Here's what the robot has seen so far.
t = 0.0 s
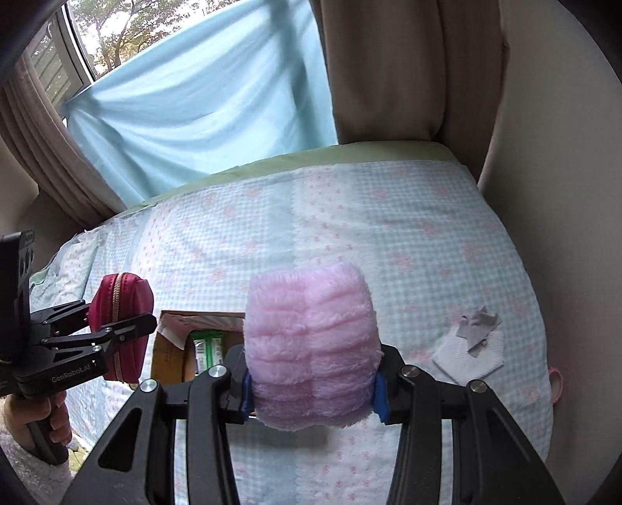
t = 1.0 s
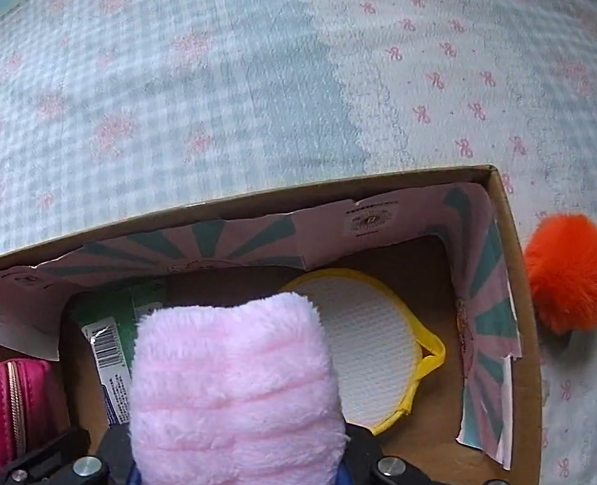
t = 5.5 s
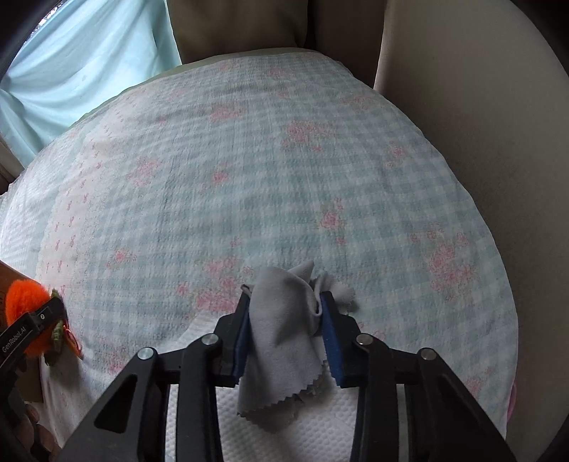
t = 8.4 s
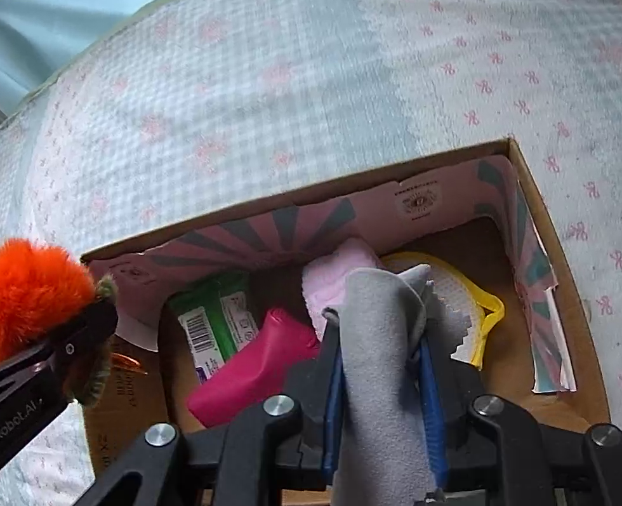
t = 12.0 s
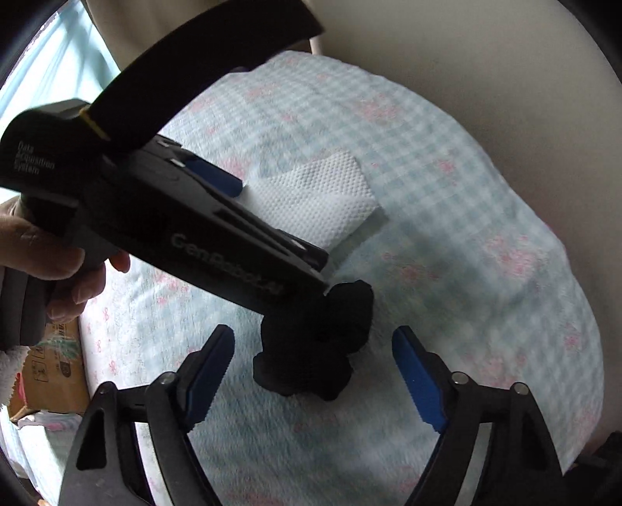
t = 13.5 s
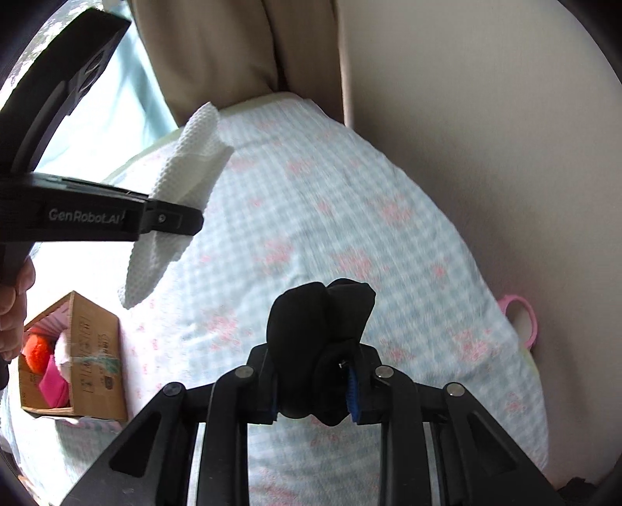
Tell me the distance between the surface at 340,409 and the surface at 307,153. About 37.9 centimetres.
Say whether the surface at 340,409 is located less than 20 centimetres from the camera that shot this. Yep
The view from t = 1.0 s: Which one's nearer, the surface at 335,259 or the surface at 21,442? The surface at 21,442, it seems.
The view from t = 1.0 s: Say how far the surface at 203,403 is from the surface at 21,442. Straight line: 12.0 centimetres.
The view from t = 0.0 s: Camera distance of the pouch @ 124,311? About 14.8 centimetres.
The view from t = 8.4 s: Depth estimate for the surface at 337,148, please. Close to 33.4 centimetres.
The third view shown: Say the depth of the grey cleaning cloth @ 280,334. That's 9.1 centimetres.
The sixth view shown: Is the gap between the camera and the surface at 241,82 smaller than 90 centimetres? Yep
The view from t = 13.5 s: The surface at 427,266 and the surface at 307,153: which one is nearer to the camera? Going with the surface at 427,266.
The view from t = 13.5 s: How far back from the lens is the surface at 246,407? It's roughly 6.8 centimetres from the lens.
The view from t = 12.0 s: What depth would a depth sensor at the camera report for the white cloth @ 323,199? Looks like 17.1 centimetres.
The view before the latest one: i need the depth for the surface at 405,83 I'd say 34.3 centimetres.
